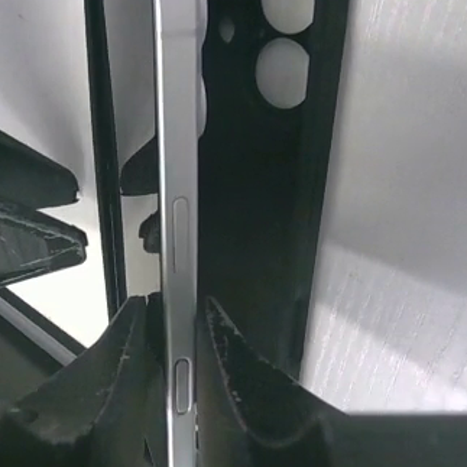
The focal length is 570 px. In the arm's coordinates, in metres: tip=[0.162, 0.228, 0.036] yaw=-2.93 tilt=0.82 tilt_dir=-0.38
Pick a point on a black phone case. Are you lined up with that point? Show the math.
Black phone case: pixel (265, 153)
Going straight down, the gripper lands at: (220, 277)
Error right in the picture ≈ 0.011 m
Error up in the picture ≈ 0.038 m
Picture right, in the arm's axes = (cos(yaw), sin(yaw)) = (cos(-2.93), sin(-2.93)) = (-0.978, -0.210)
Picture up, in the arm's axes = (-sin(yaw), cos(yaw)) = (0.210, -0.978)
Move = error right × picture right + error up × picture up = 0.011 × (-0.978, -0.210) + 0.038 × (0.210, -0.978) = (-0.003, -0.039) m
Goal = tip + move = (0.162, 0.228) + (-0.003, -0.039) = (0.159, 0.189) m
Distance to move = √((-0.003)² + (-0.039)²) = 0.039 m
Lined up (within 0.02 m)? 0.039 ≥ 0.02, so no
